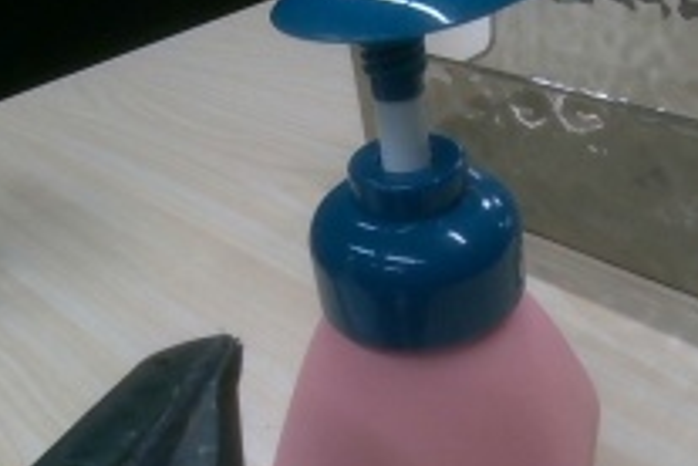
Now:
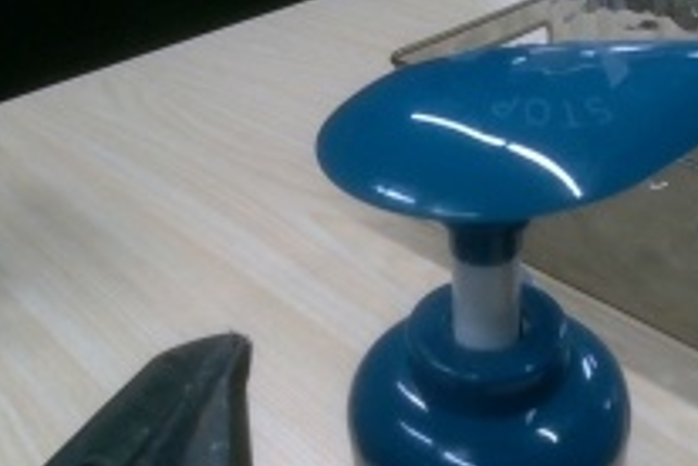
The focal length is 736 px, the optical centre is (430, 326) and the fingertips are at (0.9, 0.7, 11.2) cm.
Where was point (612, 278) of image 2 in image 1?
[557, 220]
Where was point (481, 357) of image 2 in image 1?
[403, 176]
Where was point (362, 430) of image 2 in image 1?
[321, 250]
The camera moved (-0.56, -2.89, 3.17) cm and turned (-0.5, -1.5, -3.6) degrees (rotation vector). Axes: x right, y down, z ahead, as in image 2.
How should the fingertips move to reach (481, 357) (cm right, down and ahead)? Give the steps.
Match in image 1: (403, 176)
Lens distortion: small
With the camera's turn undone = (403, 176) rotated by (0.5, 1.5, 3.6) degrees = (432, 169)
Parallax in y = 169 − 357 = -188 px
Pixels from centre = 169 − 326 = -157 px
Depth = (focal length × move down − pixels from centre × move ahead) ÷ parallax = (736 × (-2.89) − (-157) × 3.17) ÷ (-188) = (-2127.04 − (-497.69)) ÷ (-188) = -1629.35 ÷ (-188) = 8.7 cm
Right of the camera = (x − centre x) × depth ÷ focal length = (481 − 430) × 8.7 ÷ 736 = 0.6 cm
Down from the camera = (y − centre y) × depth ÷ focal length = (357 − 326) × 8.7 ÷ 736 = 0.4 cm
Offset = (right, down, depth) − fingertips = (0.6, 0.4, 8.7) − (0.9, 0.7, 11.2) = (-0.3, -0.3, -2.5) cm
Is that point where the fingertips would close? maybe
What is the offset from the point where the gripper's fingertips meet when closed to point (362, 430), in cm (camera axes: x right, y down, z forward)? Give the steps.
Match in image 1: (321, 250)
Lens distortion: small
With the camera's turn undone = (321, 250) rotated by (0.5, 1.5, 3.6) degrees = (346, 238)
Parallax in y = 238 − 430 = -192 px
Pixels from centre = 238 − 326 = -88 px
Depth = (focal length × move down − pixels from centre × move ahead) ÷ parallax = (736 × (-2.89) − (-88) × 3.17) ÷ (-192) = (-2127.04 − (-278.96)) ÷ (-192) = -1848.08 ÷ (-192) = 9.6 cm
Right of the camera = (x − centre x) × depth ÷ focal length = (362 − 430) × 9.6 ÷ 736 = -0.9 cm
Down from the camera = (y − centre y) × depth ÷ focal length = (430 − 326) × 9.6 ÷ 736 = 1.4 cm
Offset = (right, down, depth) − fingertips = (-0.9, 1.4, 9.6) − (0.9, 0.7, 11.2) = (-1.8, 0.7, -1.6) cm
Is that point where the fingertips would close? yes
